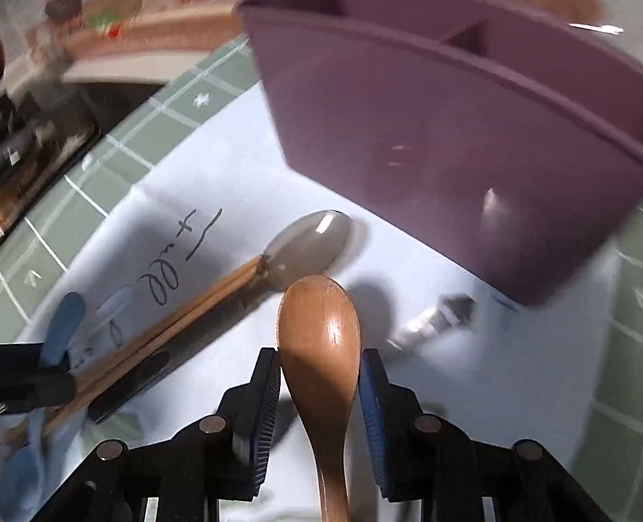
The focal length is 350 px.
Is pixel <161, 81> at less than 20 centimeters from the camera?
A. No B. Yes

A. No

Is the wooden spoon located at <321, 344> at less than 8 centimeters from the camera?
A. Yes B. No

B. No

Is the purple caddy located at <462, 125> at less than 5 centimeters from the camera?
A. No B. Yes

A. No

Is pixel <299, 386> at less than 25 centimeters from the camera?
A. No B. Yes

B. Yes

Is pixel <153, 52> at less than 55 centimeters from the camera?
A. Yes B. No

A. Yes

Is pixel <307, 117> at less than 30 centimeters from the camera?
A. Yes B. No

A. Yes

